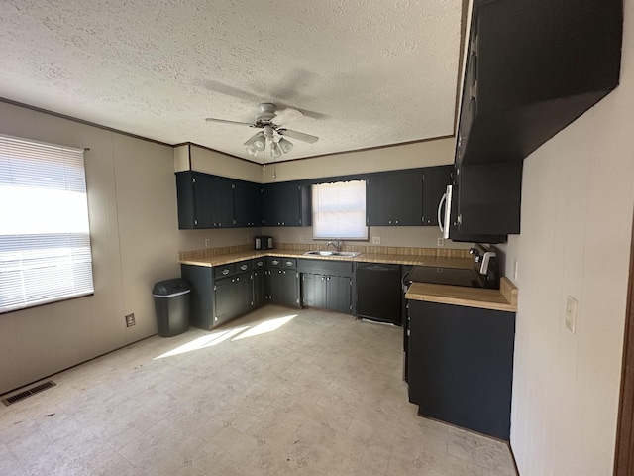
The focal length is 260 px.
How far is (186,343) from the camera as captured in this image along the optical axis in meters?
3.20

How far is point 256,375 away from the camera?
248 cm

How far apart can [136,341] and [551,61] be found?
4.26 m

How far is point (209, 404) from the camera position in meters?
2.11

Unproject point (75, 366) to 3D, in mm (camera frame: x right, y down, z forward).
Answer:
(-2525, 1343, 2703)

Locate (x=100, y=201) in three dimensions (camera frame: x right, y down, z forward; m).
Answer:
(-2.42, -0.40, 2.89)

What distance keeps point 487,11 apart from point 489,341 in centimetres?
179

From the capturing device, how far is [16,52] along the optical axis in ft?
5.17

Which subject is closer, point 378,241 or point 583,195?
point 583,195

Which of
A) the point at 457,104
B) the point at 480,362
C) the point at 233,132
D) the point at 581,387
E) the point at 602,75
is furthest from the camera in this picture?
the point at 233,132

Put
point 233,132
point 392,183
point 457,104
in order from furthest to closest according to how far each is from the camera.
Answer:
1. point 392,183
2. point 233,132
3. point 457,104

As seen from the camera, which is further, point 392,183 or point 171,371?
point 392,183

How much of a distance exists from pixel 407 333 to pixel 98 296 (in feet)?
10.9

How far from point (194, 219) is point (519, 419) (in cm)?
384

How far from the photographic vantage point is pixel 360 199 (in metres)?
4.30

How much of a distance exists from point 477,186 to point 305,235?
3.43 m

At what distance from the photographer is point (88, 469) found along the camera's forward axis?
61.8 inches

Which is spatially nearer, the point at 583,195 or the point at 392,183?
the point at 583,195

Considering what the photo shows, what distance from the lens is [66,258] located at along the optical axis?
2.65 metres

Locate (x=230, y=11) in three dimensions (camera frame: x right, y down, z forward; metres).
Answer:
(-0.44, -1.14, 1.31)

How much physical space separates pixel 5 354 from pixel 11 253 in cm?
89

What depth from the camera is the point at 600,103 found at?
77 centimetres

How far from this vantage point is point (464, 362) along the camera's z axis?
1792 millimetres
